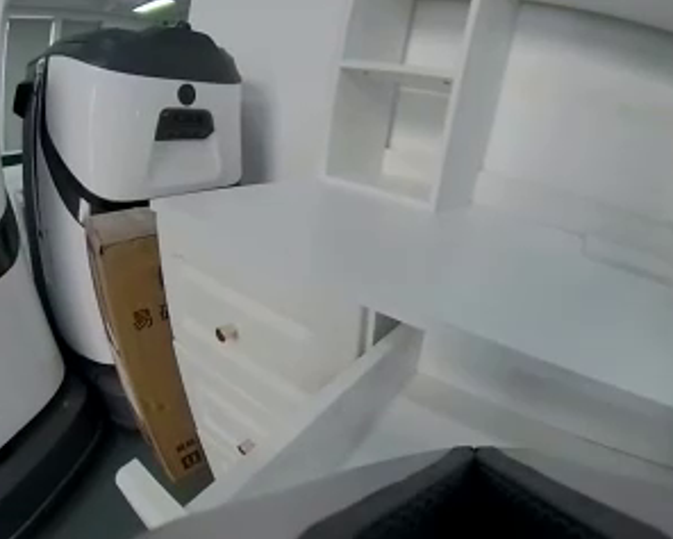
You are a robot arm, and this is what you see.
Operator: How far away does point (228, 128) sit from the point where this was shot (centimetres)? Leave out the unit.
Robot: 100.7
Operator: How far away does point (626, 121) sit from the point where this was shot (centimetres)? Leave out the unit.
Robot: 51.9
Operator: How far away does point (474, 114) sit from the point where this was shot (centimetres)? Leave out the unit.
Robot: 61.3
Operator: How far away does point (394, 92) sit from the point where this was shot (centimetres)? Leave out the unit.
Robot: 83.7
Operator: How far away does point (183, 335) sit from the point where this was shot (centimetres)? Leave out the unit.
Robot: 59.1
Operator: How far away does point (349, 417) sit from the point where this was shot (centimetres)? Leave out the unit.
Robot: 28.0
